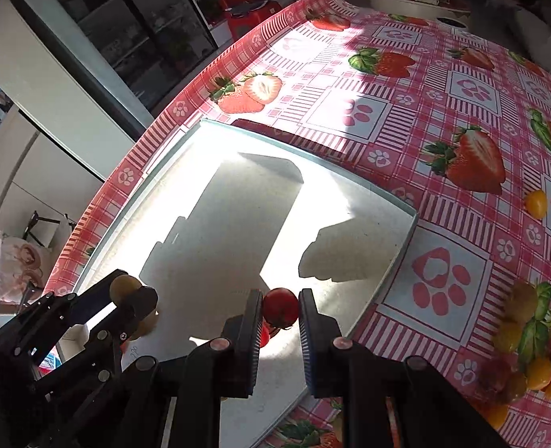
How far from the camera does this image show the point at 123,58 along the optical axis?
1.09m

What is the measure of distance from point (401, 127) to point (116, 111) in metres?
1.31

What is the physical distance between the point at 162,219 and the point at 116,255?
0.06 m

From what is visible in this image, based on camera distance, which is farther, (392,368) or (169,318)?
(169,318)

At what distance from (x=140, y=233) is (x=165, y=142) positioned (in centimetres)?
10.1

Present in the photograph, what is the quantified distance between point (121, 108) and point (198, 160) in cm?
117.6

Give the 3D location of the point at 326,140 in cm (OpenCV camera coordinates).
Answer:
(4.5, -7.5, 20.7)

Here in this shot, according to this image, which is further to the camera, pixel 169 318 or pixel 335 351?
pixel 169 318

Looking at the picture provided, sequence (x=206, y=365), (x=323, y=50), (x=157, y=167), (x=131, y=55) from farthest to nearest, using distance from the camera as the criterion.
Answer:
(x=131, y=55) → (x=323, y=50) → (x=157, y=167) → (x=206, y=365)

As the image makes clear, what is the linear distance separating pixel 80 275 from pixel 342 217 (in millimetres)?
239

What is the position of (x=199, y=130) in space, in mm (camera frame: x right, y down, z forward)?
(-73, -90, 217)

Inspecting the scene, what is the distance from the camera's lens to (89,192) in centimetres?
109.9

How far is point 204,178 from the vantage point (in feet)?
0.71

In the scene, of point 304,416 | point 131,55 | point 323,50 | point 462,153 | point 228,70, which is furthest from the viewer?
point 131,55

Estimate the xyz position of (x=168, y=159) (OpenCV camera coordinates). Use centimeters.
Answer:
(-10.0, -6.1, 21.0)

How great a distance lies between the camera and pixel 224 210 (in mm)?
196

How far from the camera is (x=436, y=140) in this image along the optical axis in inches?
6.92

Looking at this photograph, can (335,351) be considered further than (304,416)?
No

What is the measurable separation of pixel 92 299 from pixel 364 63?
0.37 m

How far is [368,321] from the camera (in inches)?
5.38

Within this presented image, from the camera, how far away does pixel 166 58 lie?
52.63 inches

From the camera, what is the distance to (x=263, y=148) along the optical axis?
0.19m

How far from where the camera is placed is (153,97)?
1418 millimetres
